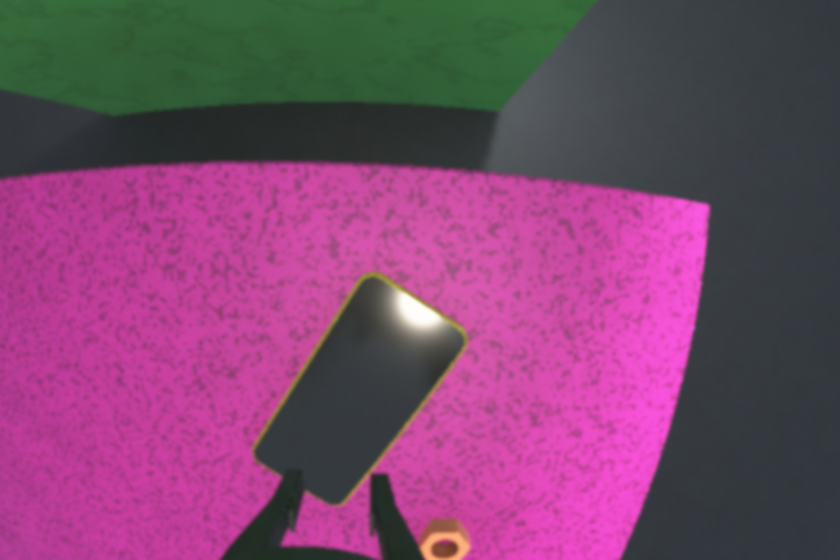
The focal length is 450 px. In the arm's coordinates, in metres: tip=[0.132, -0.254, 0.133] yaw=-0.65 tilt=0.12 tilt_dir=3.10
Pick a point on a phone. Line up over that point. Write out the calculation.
Phone: at (359, 388)
Spot straight below the gripper: (364, 386)
Gap right in the image ≈ -0.004 m
Gap up in the image ≈ -0.002 m
Image right, in the arm's axes = (cos(yaw), sin(yaw)) = (cos(-0.65), sin(-0.65)) = (0.796, -0.605)
Image up, in the arm's axes = (-sin(yaw), cos(yaw)) = (0.605, 0.796)
Move = gap right * image right + gap up * image up = -0.004 * (0.796, -0.605) + (-0.002) * (0.605, 0.796) = (-0.004, 0.001) m
Goal = tip + move = (0.132, -0.254) + (-0.004, 0.001) = (0.128, -0.253) m
Distance to move = sqrt((-0.004)^2 + 0.001^2) = 0.004 m
Lined up before the move (within 0.02 m)? 0.004 < 0.02, so yes
